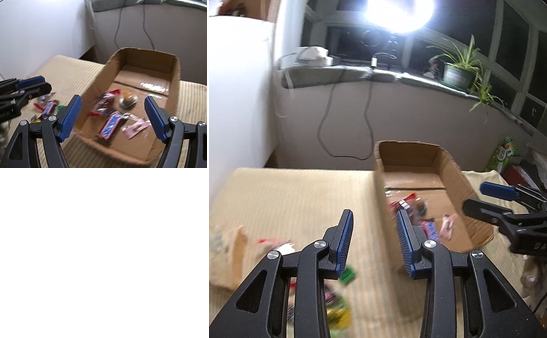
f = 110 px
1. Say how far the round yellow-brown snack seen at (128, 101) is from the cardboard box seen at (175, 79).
The estimated distance from the cardboard box seen at (175, 79) to the round yellow-brown snack seen at (128, 101) is 0.118 m.
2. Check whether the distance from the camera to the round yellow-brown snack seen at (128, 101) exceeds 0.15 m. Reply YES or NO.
YES
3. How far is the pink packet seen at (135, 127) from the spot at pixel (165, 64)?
Between the pink packet seen at (135, 127) and the spot at pixel (165, 64), the distance is 0.184 m.
